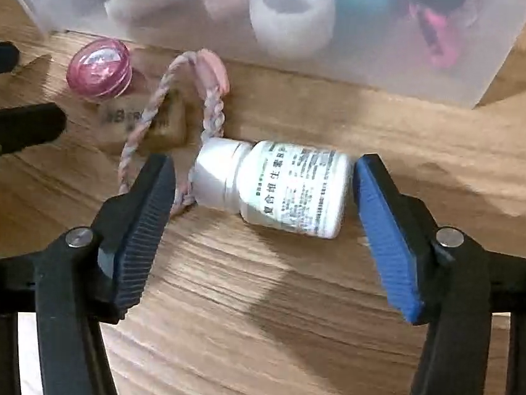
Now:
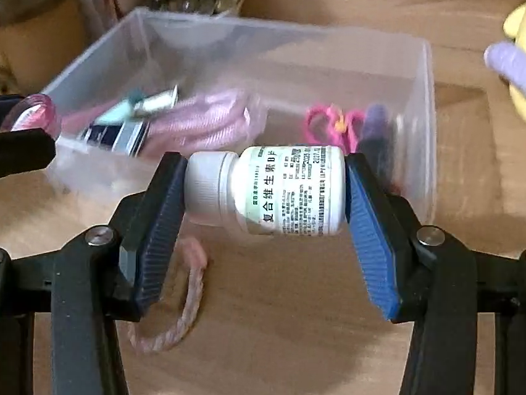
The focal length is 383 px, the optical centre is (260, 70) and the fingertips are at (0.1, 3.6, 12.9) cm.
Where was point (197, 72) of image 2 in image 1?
out of view
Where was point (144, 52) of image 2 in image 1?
out of view
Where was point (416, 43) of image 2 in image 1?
out of view
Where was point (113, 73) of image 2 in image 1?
out of view
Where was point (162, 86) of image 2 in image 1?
out of view
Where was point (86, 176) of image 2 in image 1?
[77, 4]
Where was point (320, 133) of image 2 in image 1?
out of view
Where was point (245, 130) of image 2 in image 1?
out of view
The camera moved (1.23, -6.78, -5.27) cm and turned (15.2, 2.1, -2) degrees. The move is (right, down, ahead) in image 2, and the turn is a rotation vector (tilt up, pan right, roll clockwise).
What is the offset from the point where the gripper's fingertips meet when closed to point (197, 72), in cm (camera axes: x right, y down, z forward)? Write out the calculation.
In image 1: out of view, so can't triangulate
Depth by eye ≈ 35.6 cm
Right of the camera = (x - centre x) · depth / focal length = (197 - 260) · 35.6 / 383 = -5.9 cm
Down from the camera = (y - centre y) · depth / focal length = (72 - 70) · 35.6 / 383 = 0.2 cm
Offset = (right, down, depth) - fingertips = (-5.9, 0.2, 35.6) - (0.1, 3.6, 12.9) = (-6.0, -3.4, 22.7) cm
Would closing now pinch that exact spot? no
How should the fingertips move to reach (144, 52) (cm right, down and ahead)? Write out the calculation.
In image 1: out of view, so can't triangulate
Depth by eye ≈ 35.6 cm
Right of the camera ≈ -11.1 cm
Down from the camera ≈ -1.7 cm
Offset = (right, down, depth) - fingertips = (-11.1, -1.7, 35.6) - (0.1, 3.6, 12.9) = (-11.2, -5.3, 22.7) cm
Would closing now pinch that exact spot? no
